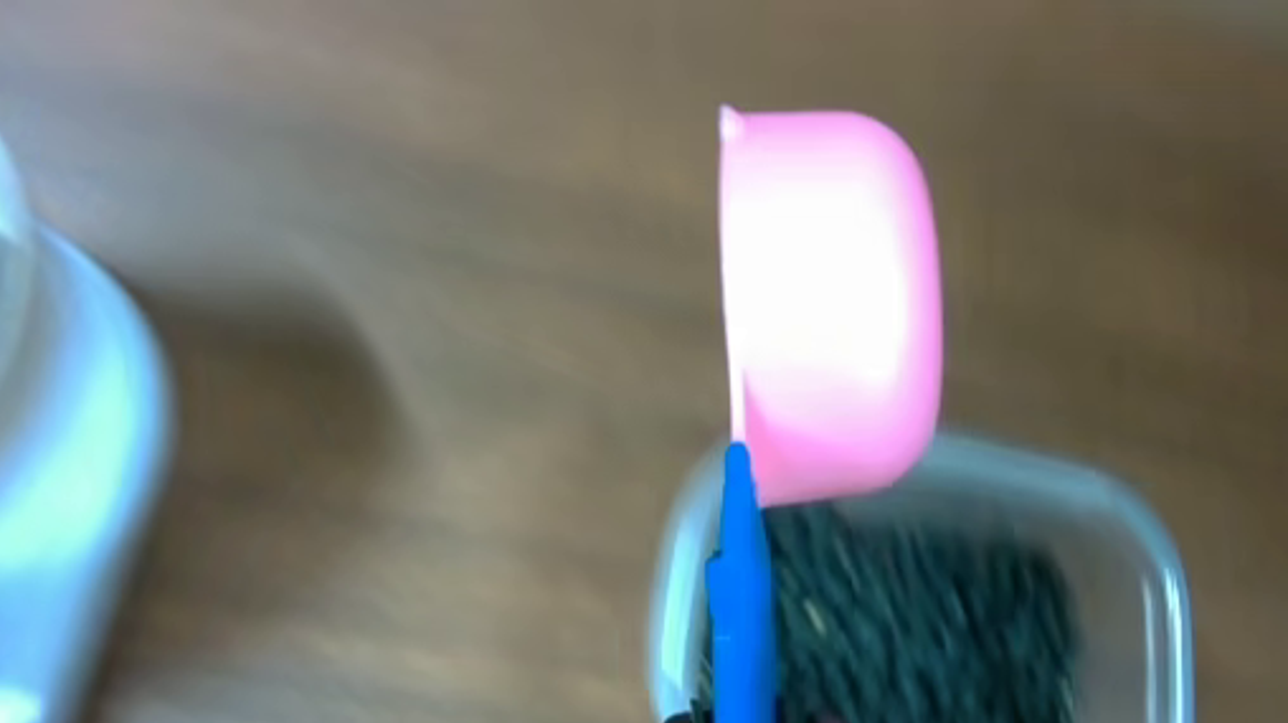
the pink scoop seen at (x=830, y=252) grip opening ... 3.3 cm
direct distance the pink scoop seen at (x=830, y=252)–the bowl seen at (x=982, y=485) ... 15.3 cm
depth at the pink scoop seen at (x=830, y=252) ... 12.4 cm
